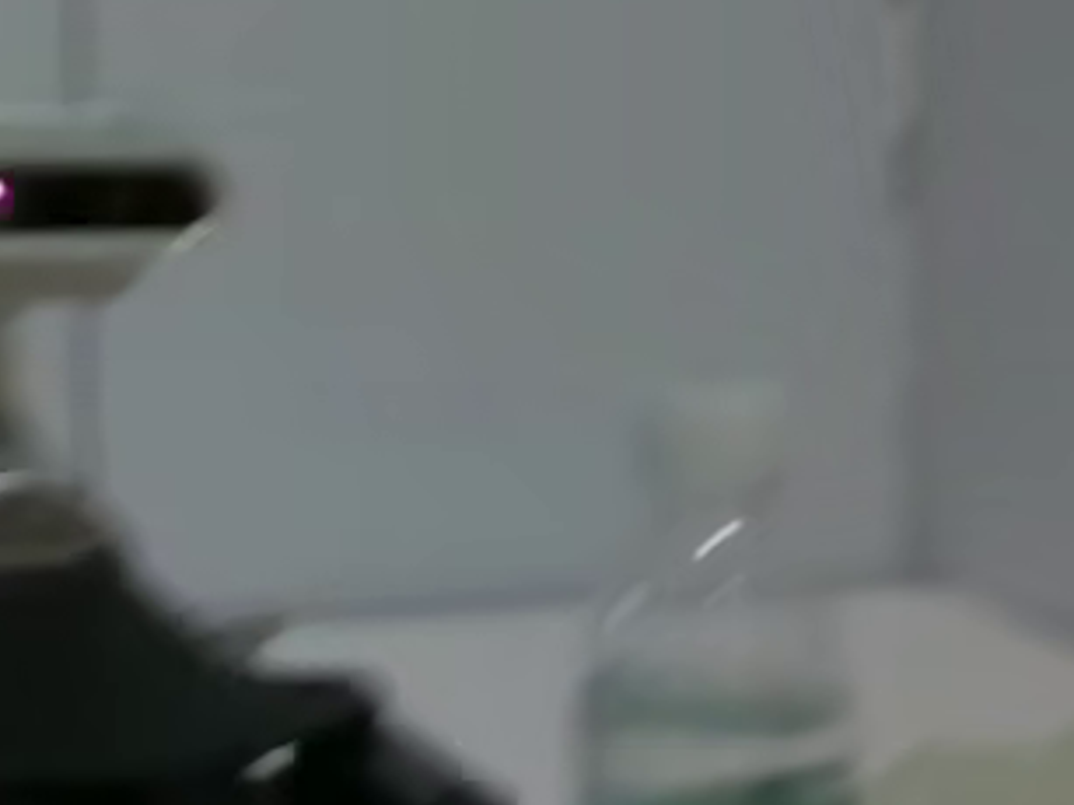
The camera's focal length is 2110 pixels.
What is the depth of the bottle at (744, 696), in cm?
44.1
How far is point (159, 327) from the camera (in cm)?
92.5
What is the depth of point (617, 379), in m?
0.992
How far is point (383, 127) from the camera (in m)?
0.952
